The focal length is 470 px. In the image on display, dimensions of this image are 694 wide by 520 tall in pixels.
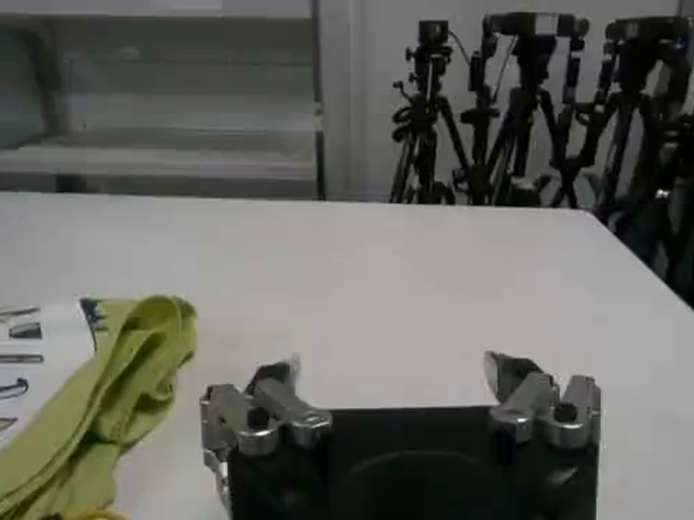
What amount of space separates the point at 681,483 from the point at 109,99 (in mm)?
1719

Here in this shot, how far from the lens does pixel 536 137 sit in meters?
1.31

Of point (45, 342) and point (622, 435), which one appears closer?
point (622, 435)

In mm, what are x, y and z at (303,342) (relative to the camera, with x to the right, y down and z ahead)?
(-36, 69, 395)

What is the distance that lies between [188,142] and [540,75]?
0.99 meters

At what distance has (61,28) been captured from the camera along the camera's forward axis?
148.0 cm

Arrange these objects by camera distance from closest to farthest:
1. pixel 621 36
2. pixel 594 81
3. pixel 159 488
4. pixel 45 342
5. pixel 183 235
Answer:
pixel 159 488
pixel 45 342
pixel 183 235
pixel 621 36
pixel 594 81

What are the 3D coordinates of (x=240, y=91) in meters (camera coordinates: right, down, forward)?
(-0.323, -0.518, 1.479)

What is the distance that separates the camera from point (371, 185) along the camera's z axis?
66.34 inches

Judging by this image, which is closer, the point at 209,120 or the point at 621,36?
the point at 621,36

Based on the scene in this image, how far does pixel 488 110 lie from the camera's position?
1148mm

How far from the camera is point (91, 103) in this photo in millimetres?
1555

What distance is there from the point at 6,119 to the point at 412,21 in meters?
1.23

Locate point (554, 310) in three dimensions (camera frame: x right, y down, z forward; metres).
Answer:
(0.198, 0.048, 0.431)

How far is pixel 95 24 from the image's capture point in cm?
146.3

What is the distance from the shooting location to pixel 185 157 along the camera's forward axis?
1245 millimetres

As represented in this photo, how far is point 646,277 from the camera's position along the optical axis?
0.48 meters

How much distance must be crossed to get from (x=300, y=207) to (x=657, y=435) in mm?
536

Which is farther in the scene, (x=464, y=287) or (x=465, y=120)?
(x=465, y=120)

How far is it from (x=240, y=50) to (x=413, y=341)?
130.4 centimetres

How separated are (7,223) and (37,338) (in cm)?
41.0

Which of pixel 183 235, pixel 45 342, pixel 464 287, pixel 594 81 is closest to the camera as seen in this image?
pixel 45 342

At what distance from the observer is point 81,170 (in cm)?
123.9
